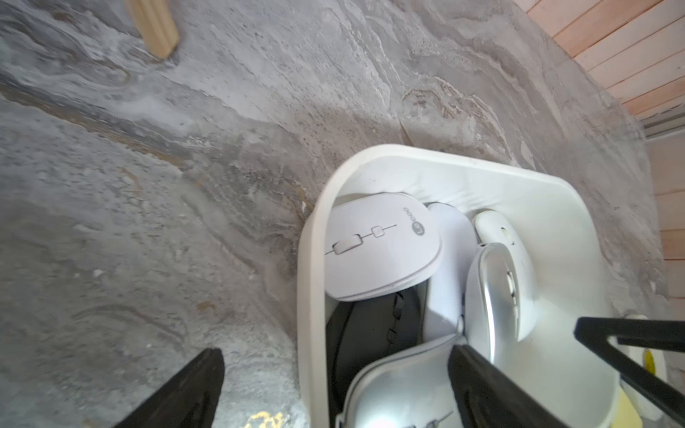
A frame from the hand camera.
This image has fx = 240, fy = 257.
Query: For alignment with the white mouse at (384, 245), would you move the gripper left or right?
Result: Right
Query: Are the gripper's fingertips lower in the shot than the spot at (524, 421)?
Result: No
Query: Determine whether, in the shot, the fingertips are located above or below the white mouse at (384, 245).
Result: Below
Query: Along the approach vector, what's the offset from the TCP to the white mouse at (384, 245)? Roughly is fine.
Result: About 5 centimetres
